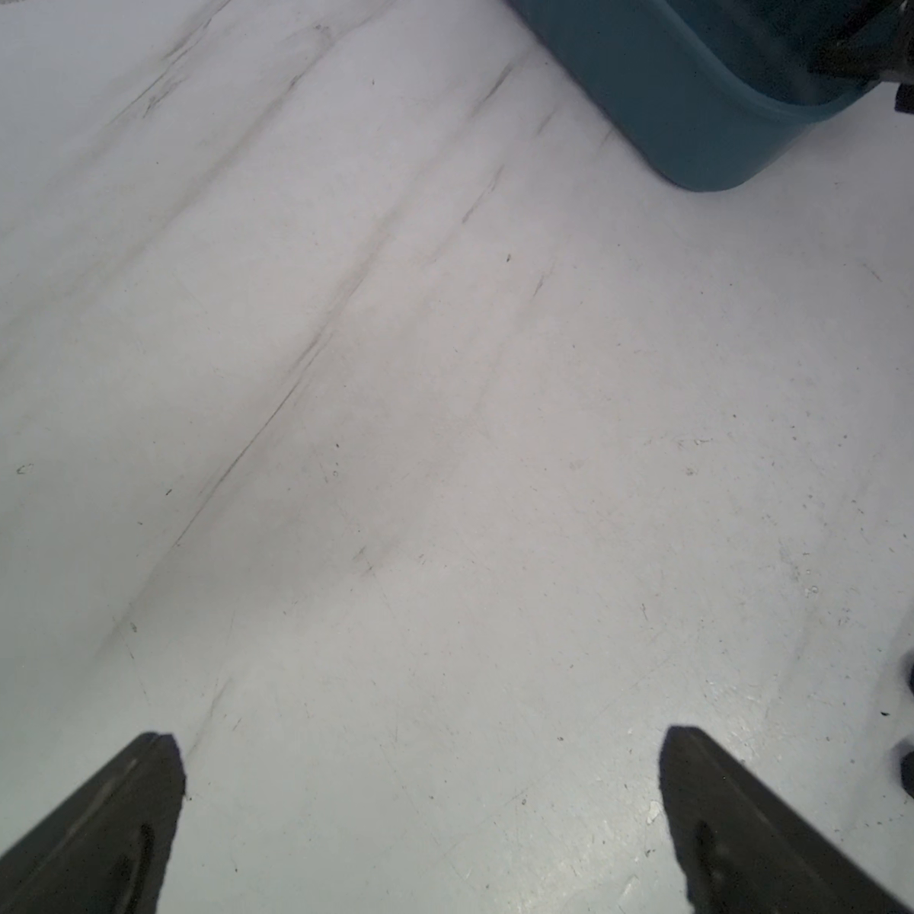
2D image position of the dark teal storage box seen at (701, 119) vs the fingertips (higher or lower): Higher
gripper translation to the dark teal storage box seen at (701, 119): Right: 149 mm / up: 115 mm / forward: 240 mm
